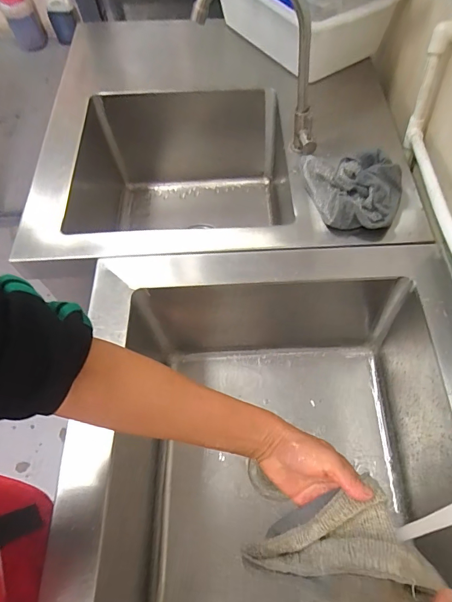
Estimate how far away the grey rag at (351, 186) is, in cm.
65.8
